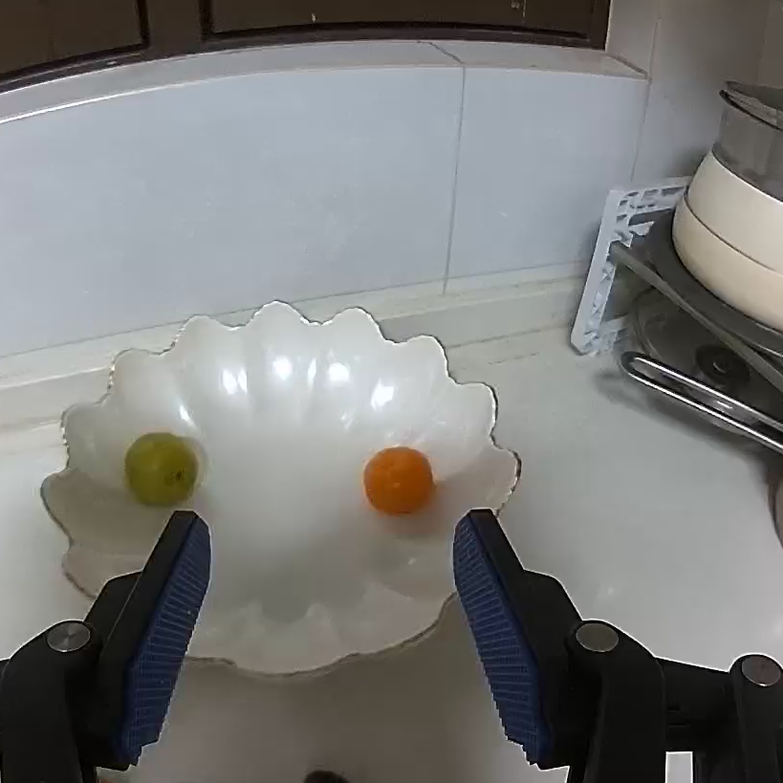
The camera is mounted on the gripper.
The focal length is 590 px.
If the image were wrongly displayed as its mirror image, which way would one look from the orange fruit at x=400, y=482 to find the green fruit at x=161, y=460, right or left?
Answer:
right
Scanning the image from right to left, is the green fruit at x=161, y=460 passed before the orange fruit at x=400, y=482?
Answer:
no
